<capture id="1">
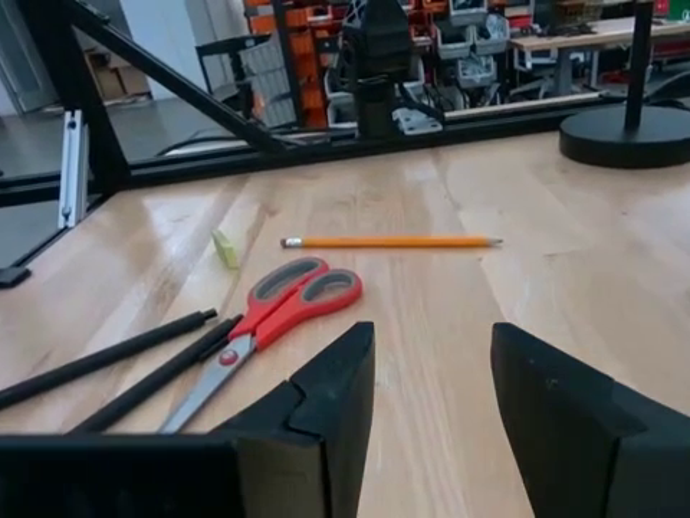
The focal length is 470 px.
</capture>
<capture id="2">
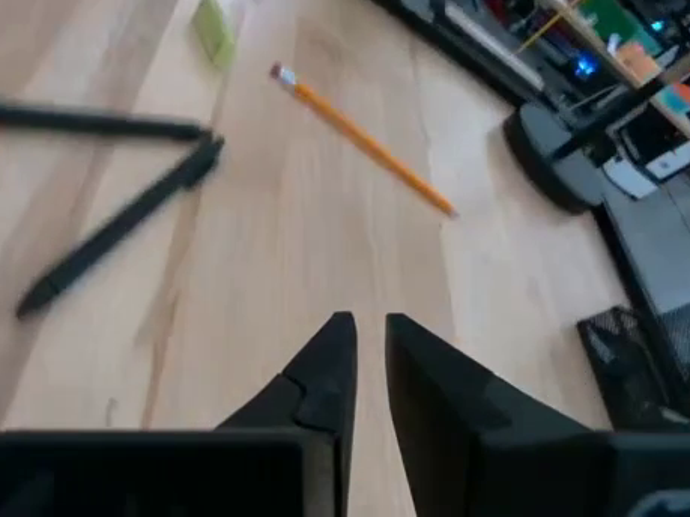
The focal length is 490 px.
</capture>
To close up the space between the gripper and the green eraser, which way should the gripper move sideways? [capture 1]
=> left
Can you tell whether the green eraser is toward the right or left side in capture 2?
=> left
